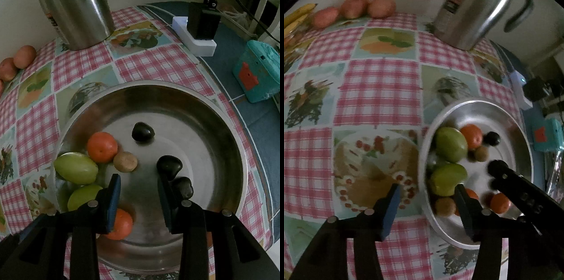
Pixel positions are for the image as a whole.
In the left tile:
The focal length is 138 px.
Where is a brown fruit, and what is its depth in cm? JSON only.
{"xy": [125, 162], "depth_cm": 14.5}
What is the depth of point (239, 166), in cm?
12.1
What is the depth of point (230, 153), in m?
0.133
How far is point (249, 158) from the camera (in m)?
0.147
